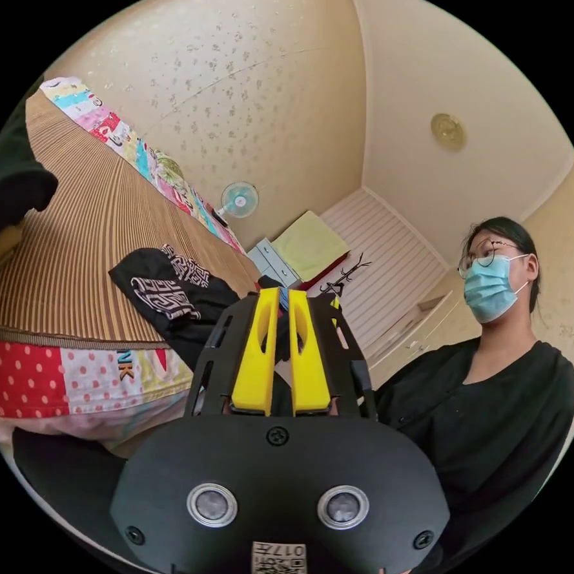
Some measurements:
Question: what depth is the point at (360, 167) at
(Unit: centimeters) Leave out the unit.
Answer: 293.2

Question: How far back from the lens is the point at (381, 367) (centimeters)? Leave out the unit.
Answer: 168.3

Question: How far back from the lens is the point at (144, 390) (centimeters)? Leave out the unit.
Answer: 20.4

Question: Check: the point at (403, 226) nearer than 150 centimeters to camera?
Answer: no

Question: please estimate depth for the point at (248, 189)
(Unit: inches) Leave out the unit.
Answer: 69.9

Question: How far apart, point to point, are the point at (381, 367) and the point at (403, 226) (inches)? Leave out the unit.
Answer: 112.1

